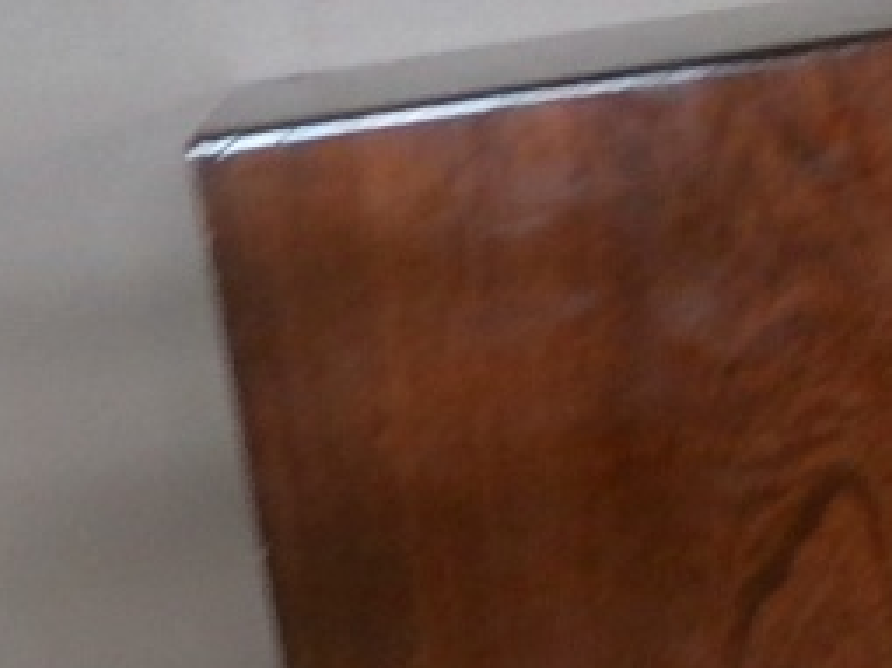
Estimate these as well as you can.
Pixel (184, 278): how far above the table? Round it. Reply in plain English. Pixel (184, 278) is 0 in above the table.
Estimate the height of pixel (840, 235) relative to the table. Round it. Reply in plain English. Relative to the table, the height of pixel (840, 235) is 8 in.
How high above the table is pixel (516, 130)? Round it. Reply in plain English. Relative to the table, the height of pixel (516, 130) is 8 in.
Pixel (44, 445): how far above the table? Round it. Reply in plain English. Measured up from the table, pixel (44, 445) is at 0 in.
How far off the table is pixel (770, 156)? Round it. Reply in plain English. Pixel (770, 156) is 8 in above the table.
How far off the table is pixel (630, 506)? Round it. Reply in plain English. Pixel (630, 506) is 8 in above the table.
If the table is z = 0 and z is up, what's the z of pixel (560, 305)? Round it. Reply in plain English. Measured up from the table, pixel (560, 305) is at 8 in.
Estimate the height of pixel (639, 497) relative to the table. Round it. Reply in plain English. Pixel (639, 497) is 8 in above the table.
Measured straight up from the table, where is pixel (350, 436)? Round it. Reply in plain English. Pixel (350, 436) is 8 in above the table.
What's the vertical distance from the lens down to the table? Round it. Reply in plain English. The camera is 22 in above the table.
